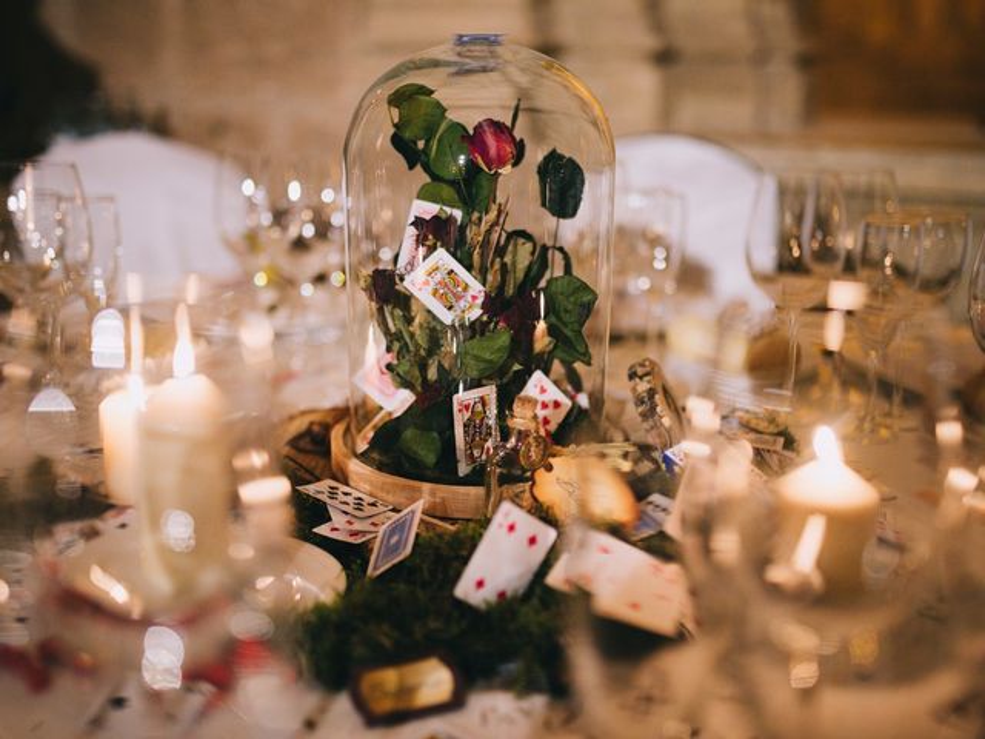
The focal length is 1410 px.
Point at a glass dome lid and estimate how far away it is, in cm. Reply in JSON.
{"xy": [474, 256], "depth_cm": 124.3}
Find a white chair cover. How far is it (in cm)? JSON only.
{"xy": [154, 202], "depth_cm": 218.3}
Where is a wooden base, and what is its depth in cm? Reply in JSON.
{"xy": [404, 485], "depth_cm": 121.6}
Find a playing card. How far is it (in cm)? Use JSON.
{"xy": [505, 556], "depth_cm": 103.5}
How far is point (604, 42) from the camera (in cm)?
273.2
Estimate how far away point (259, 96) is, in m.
2.902
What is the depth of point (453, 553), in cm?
109.8
